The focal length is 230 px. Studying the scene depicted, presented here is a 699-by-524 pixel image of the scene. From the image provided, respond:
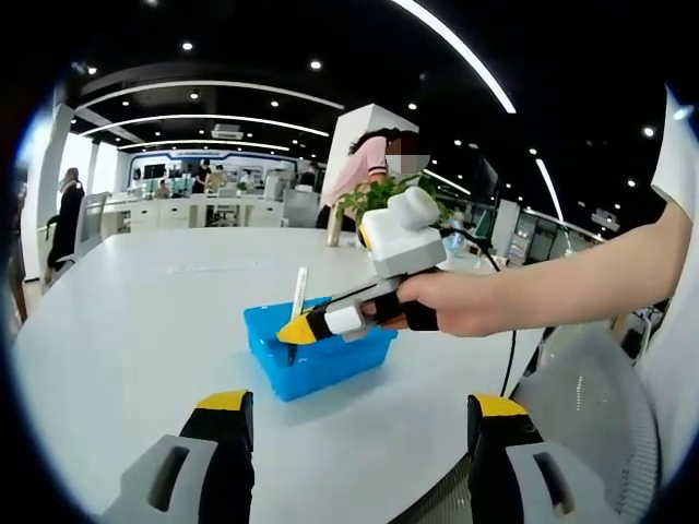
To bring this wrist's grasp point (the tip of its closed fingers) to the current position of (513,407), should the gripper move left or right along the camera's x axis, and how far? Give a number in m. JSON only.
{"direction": "right", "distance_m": 0.070}

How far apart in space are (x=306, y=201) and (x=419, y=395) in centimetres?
257.3

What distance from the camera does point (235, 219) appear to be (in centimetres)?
380.4

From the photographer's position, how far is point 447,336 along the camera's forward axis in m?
0.408

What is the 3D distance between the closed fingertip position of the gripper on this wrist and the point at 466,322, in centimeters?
11.2

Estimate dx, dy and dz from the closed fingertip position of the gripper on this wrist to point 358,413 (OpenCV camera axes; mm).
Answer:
(-8, 79, 104)

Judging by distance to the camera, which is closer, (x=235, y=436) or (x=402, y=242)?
(x=235, y=436)

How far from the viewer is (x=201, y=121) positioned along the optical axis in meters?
2.933

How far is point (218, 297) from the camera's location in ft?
1.205

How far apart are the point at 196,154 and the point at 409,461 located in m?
5.933

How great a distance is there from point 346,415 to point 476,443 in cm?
17.3

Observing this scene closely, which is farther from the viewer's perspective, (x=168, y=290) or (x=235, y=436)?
(x=168, y=290)

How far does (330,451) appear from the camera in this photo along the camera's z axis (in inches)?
6.62

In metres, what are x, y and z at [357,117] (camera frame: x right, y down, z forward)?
(-0.073, -2.351, 2.618)

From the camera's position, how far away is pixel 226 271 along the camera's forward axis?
1.575 feet

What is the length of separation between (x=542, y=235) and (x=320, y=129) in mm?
5634

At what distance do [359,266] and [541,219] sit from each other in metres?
5.783

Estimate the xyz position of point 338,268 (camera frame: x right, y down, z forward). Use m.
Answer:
(-0.071, -0.048, 0.662)

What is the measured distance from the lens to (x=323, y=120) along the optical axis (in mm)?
3536

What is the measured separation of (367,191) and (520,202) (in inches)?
223.44

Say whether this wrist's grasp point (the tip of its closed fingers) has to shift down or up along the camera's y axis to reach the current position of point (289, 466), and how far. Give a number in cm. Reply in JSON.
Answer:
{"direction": "down", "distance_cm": 9.6}

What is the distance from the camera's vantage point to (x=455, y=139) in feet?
9.971

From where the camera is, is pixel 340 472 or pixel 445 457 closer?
pixel 340 472

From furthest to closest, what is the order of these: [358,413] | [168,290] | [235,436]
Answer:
[168,290] → [358,413] → [235,436]

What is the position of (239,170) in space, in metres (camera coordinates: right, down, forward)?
(-2.715, -2.515, 4.112)

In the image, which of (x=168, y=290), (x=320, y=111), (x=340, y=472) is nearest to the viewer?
(x=340, y=472)

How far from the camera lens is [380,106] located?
8.050ft
